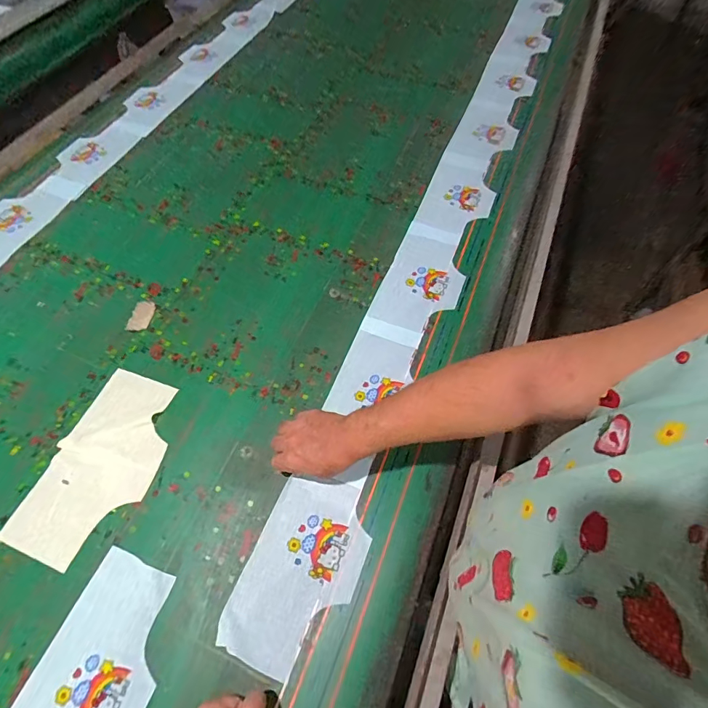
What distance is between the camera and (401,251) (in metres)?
0.881

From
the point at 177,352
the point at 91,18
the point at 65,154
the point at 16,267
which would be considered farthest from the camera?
the point at 91,18

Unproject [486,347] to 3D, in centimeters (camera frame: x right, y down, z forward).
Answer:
(26.7, -1.2, 84.9)

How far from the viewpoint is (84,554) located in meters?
0.602

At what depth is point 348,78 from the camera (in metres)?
1.270

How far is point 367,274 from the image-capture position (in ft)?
2.843

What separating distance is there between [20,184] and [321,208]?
725mm

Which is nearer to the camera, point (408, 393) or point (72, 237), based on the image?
point (408, 393)

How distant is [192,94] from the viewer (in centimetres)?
121.0

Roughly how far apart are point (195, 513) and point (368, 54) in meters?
1.347

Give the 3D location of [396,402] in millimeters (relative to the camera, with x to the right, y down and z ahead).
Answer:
(55, 62, 542)

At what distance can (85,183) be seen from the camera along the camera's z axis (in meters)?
1.000

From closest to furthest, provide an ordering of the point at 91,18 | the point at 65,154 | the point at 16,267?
the point at 16,267 → the point at 65,154 → the point at 91,18

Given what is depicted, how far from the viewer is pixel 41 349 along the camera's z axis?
0.771 m

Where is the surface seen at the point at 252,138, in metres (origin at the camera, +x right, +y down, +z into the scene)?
(-0.266, -0.566, 1.106)

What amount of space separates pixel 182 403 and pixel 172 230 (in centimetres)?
42.5

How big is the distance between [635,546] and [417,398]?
0.910 feet

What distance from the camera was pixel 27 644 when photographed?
0.550 metres

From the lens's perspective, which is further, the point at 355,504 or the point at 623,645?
the point at 355,504

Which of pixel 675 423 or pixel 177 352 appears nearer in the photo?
pixel 675 423

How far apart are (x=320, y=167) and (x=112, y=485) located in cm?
82.5

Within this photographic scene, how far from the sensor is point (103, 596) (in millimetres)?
574

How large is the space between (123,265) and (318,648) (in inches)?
31.03
